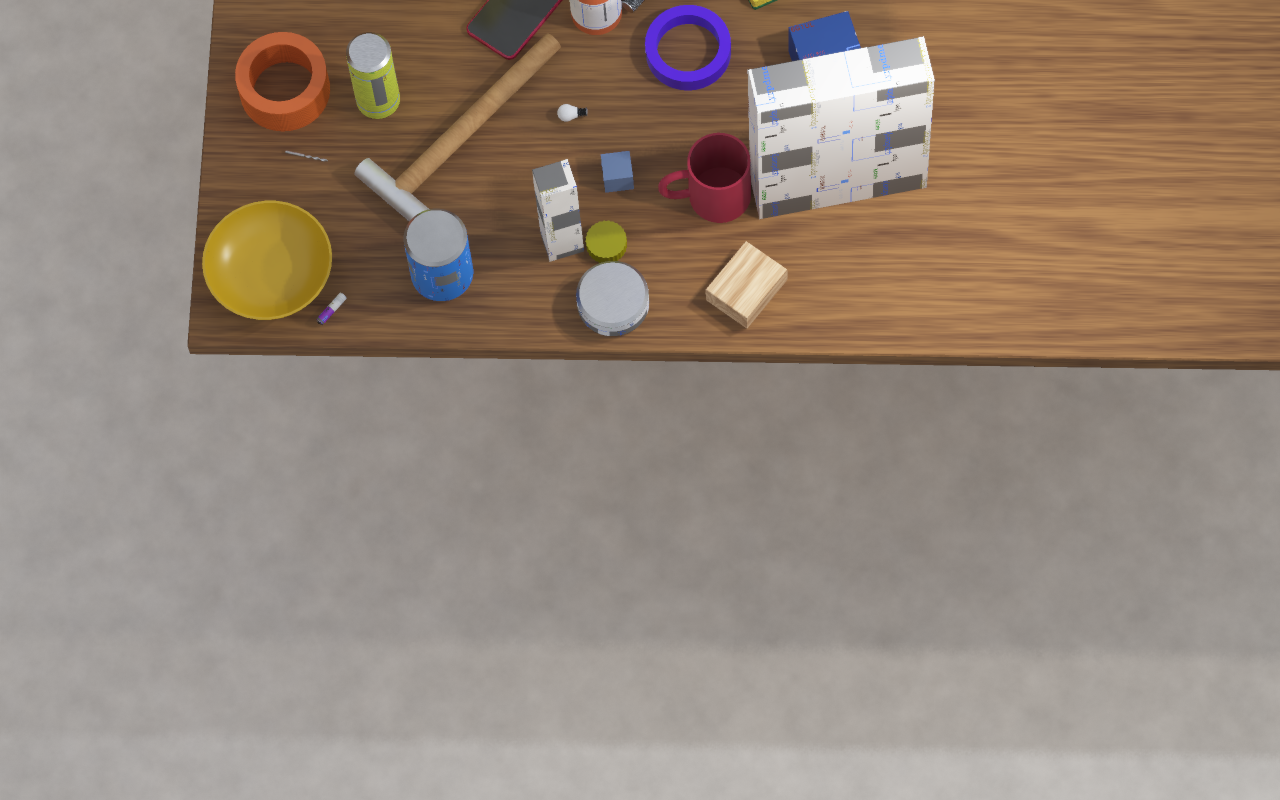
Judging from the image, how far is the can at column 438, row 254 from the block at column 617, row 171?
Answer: About 0.26 m apart.
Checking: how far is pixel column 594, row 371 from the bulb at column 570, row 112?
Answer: My estimate is 0.74 m.
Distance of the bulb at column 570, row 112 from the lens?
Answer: Looks like 5.00 m.
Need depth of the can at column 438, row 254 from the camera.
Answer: I'd say 4.84 m.
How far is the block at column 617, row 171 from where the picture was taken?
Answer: Close to 4.95 m.
